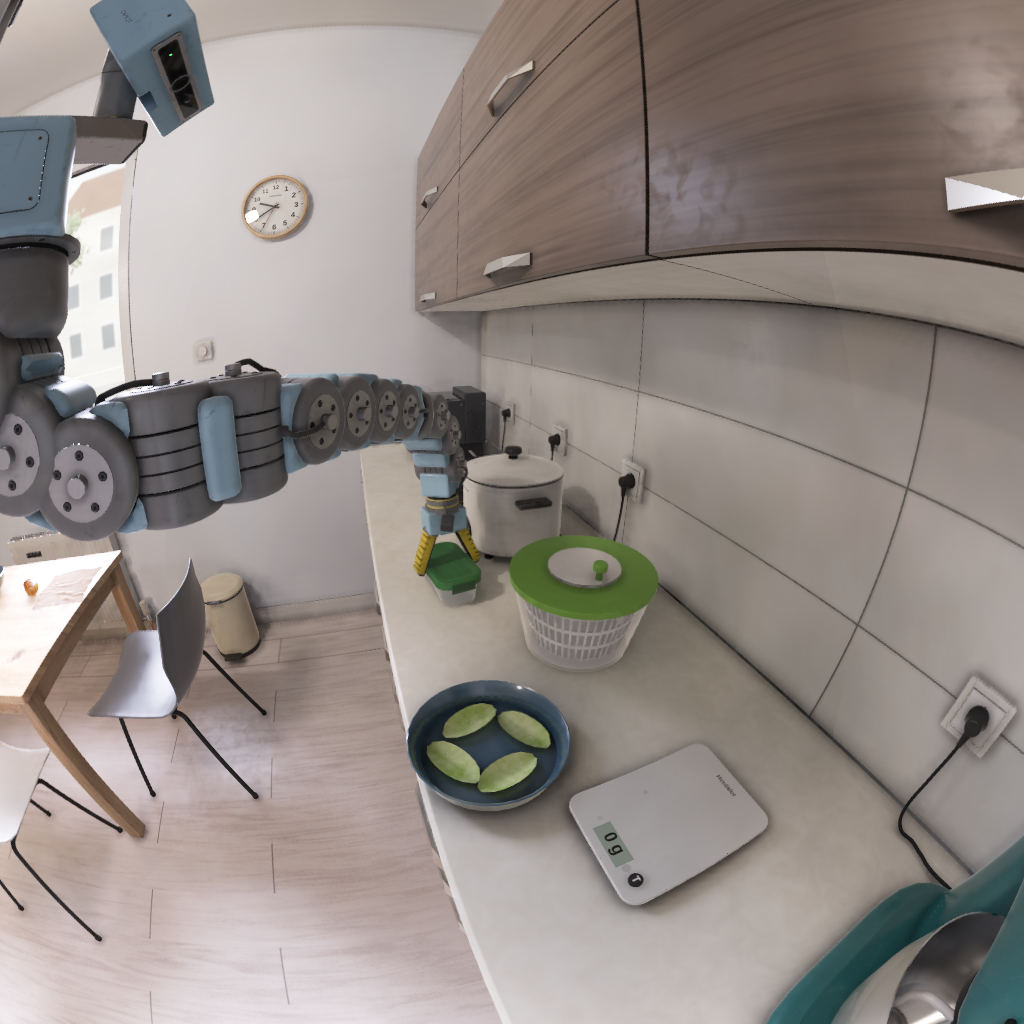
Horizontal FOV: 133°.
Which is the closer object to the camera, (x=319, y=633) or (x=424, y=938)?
(x=424, y=938)

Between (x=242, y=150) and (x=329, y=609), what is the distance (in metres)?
2.347

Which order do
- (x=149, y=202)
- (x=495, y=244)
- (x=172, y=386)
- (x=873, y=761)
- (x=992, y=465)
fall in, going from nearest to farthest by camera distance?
1. (x=172, y=386)
2. (x=992, y=465)
3. (x=873, y=761)
4. (x=495, y=244)
5. (x=149, y=202)

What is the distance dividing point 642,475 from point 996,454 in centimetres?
72.0

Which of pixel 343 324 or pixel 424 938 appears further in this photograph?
pixel 343 324

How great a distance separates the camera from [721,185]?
0.271 m

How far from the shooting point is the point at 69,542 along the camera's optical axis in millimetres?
1446

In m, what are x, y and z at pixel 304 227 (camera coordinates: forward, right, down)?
(1.491, -0.897, -1.229)

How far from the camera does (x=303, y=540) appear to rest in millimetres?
2044

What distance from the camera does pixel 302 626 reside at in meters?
2.124

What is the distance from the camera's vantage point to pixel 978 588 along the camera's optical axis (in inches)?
11.95

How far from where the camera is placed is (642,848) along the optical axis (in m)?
0.390

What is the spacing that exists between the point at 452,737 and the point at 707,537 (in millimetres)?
576

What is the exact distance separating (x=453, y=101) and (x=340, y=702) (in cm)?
226.3

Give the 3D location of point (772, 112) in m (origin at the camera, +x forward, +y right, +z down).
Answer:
(0.194, 0.198, -0.303)

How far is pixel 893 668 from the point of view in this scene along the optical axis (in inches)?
16.49

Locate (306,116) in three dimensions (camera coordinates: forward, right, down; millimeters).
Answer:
(1250, -912, -1755)

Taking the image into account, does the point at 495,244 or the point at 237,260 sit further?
the point at 237,260

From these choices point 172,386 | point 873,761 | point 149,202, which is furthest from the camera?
point 149,202

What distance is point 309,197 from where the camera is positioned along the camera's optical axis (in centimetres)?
143.9

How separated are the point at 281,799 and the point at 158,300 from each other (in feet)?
6.889

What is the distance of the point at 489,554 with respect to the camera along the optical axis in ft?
3.439

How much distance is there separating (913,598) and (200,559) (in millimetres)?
2576
